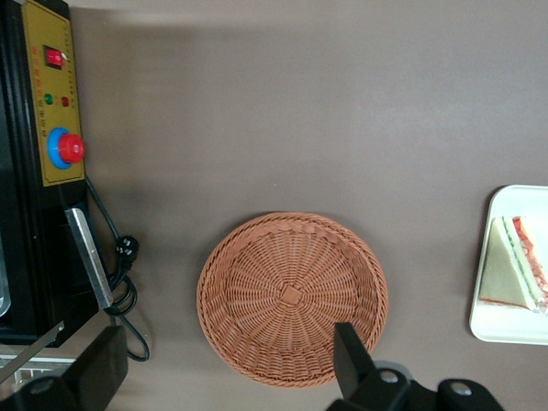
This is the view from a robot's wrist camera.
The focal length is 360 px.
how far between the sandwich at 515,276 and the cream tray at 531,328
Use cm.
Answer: Roughly 17.1 cm.
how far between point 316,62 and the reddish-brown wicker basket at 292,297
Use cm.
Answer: Roughly 36.8 cm.
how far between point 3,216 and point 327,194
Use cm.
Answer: Roughly 44.3 cm.
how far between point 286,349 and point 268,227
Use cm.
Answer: Roughly 22.1 cm.
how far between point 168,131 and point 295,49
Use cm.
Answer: Roughly 22.9 cm.
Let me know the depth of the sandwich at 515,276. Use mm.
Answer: Roughly 494 mm.
